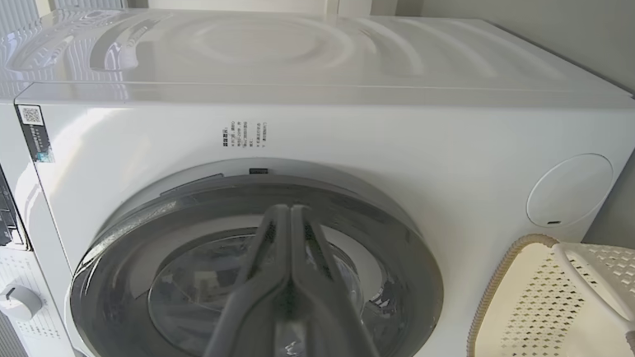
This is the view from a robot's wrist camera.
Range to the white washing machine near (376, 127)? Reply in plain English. Along the camera's viewing axis, the white washing machine near (376, 127) is 399 millimeters out.
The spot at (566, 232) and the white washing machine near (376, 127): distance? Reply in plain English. The estimated distance from the white washing machine near (376, 127) to the spot at (566, 232) is 283 millimeters.
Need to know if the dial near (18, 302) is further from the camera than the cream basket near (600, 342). No
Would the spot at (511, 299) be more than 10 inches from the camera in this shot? Yes
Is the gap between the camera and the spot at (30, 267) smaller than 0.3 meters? No
